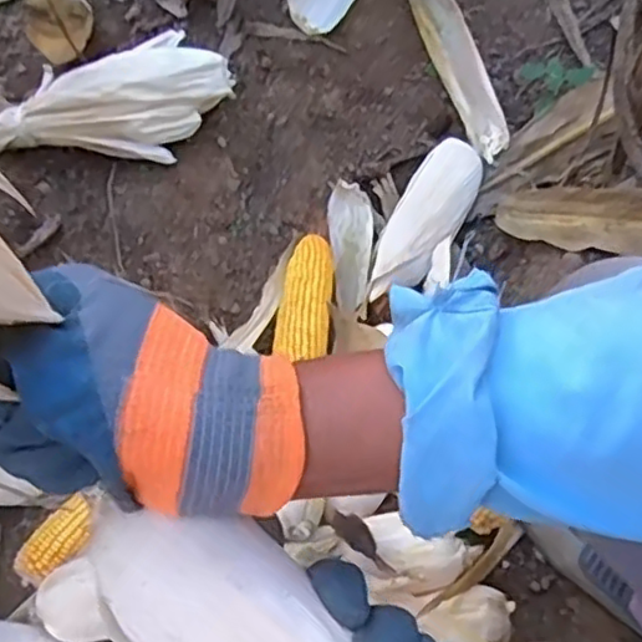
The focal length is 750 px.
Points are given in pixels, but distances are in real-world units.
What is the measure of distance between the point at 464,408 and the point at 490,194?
0.646 m

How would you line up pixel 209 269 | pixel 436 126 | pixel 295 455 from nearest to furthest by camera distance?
pixel 295 455, pixel 209 269, pixel 436 126

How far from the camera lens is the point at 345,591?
29.0 centimetres

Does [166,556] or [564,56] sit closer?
[166,556]

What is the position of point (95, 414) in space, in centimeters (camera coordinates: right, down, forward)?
(-7.2, 3.0, 24.0)

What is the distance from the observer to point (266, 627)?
0.863 ft

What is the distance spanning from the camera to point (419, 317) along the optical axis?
269 millimetres

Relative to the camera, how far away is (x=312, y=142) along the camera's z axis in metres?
0.864

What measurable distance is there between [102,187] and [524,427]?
0.650 meters

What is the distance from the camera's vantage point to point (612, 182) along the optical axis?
0.780 meters

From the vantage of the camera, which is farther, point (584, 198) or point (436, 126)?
point (436, 126)

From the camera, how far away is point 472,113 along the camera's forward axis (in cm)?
85.7

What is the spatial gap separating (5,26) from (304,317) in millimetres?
504

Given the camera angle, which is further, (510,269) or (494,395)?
(510,269)

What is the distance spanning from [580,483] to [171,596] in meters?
0.152

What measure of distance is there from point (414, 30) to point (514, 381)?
0.731 metres

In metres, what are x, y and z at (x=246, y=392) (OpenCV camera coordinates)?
(-0.025, 0.025, 0.256)

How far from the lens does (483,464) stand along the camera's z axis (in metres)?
0.254

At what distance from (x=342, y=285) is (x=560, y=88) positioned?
0.348 meters

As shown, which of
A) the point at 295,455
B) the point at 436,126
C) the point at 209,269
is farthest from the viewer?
the point at 436,126

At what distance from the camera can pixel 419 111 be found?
88.7 cm

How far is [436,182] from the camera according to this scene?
0.817 metres

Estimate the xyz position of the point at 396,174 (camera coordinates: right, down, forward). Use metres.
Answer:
(0.086, -0.166, 0.860)
